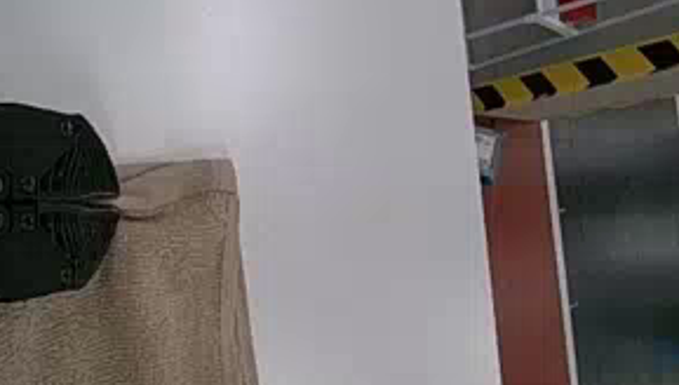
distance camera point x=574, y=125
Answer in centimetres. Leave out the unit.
330.5
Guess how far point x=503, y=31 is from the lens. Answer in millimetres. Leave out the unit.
1940
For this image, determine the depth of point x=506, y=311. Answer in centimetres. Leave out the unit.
244.4
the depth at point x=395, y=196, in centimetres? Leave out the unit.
35.5
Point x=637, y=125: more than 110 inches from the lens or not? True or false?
True
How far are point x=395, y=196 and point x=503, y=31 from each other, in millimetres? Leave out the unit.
1781
